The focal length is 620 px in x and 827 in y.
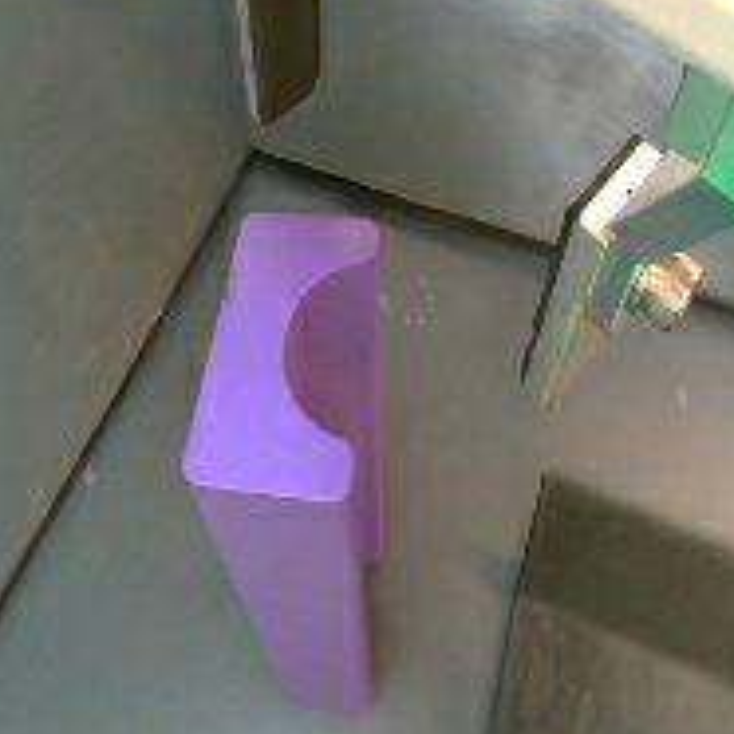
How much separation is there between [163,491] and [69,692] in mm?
73

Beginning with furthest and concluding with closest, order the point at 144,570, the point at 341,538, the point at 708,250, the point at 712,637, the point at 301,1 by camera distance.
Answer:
1. the point at 708,250
2. the point at 144,570
3. the point at 712,637
4. the point at 301,1
5. the point at 341,538

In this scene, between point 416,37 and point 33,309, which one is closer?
point 33,309

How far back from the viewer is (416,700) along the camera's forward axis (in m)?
0.251

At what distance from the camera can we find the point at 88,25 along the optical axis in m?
0.316

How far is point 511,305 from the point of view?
13.12 inches

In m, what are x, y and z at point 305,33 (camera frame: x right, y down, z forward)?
(-0.017, -0.071, 0.173)

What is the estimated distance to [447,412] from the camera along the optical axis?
30.7 centimetres

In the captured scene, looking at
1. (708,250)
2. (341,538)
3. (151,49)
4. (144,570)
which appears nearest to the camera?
(341,538)

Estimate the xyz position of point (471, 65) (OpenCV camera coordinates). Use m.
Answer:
(0.058, -0.126, 0.338)

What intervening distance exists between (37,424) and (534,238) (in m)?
0.262

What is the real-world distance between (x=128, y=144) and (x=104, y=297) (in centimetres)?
6.5

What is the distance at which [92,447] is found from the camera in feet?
0.999

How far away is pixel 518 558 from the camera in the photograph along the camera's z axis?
27.4cm

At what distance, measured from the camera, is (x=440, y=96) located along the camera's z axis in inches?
13.60

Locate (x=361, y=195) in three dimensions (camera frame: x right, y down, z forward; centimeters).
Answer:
(-0.4, -7.8, 37.2)

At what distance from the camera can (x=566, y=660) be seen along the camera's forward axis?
24.9 cm

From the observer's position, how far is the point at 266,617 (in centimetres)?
18.0

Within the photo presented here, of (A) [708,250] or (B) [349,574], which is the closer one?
(B) [349,574]

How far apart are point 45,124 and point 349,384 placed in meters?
0.211

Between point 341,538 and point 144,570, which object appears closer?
point 341,538

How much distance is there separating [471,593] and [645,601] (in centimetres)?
6.9

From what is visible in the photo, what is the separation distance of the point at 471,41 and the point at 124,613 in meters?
0.279
